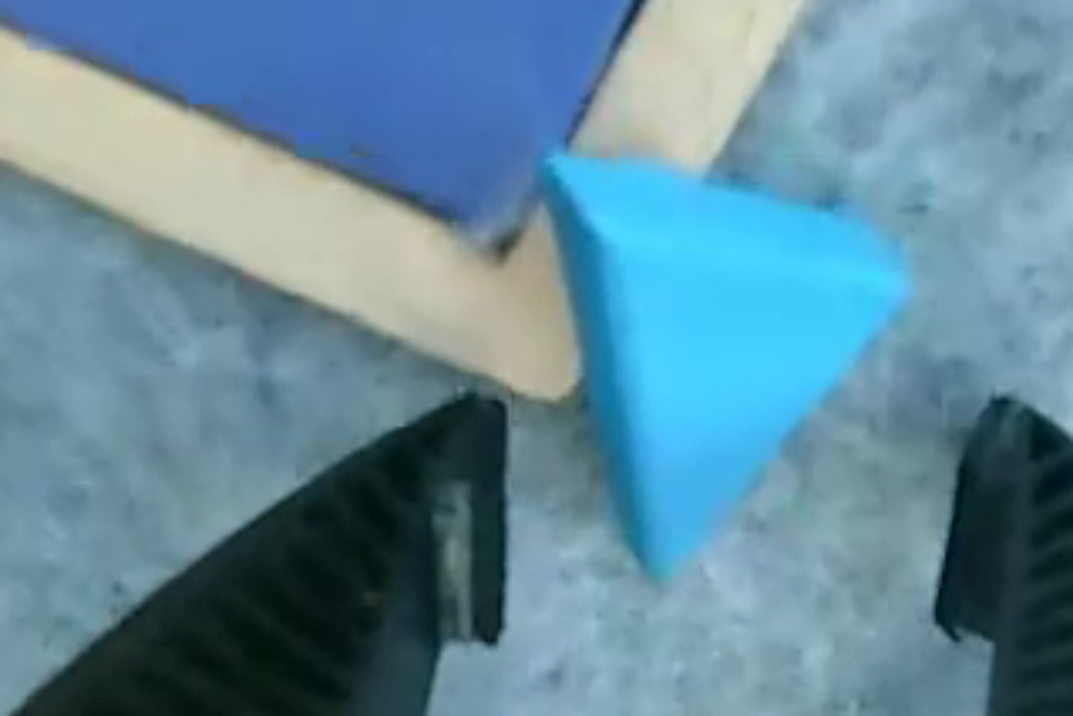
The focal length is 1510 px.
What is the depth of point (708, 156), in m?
0.104
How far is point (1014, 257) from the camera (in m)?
0.116
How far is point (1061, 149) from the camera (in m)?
0.112
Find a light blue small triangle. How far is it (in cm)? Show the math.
Location: (724, 307)
Endpoints: (588, 371), (900, 303)
Size in pixels = √((900 − 588)² + (371 − 303)²) = 319 px
Actual size ≈ 2.3 cm
Depth = focal length × actual size ÷ size in pixels = 1510 × 2.3 ÷ 319 = 10.9 cm
